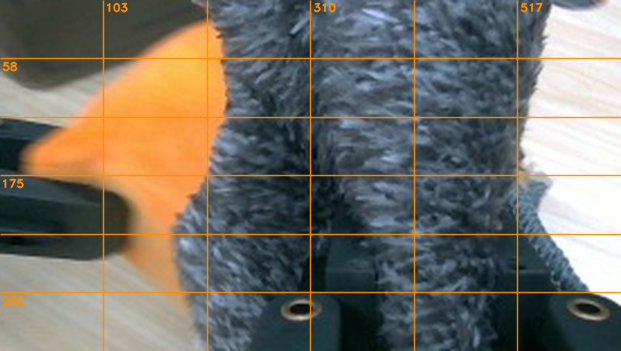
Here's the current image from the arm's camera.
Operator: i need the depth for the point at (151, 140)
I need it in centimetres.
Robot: The camera is 11.8 centimeters from the point at (151, 140).
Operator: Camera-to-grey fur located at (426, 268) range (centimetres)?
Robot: The grey fur located at (426, 268) sits about 7.4 centimeters away.
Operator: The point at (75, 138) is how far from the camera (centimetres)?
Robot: Depth: 12.2 centimeters.
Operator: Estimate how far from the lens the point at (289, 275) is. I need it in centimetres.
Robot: The depth is 9.6 centimeters.
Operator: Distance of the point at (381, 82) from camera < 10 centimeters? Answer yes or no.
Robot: Yes.
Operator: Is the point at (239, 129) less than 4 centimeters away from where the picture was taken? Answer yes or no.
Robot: No.
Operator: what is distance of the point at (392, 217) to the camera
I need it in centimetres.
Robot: Around 7.5 centimeters.
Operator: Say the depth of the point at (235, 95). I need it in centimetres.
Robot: Somewhere near 9.0 centimeters.
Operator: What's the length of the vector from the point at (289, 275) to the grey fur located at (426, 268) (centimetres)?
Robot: Around 3.2 centimeters.
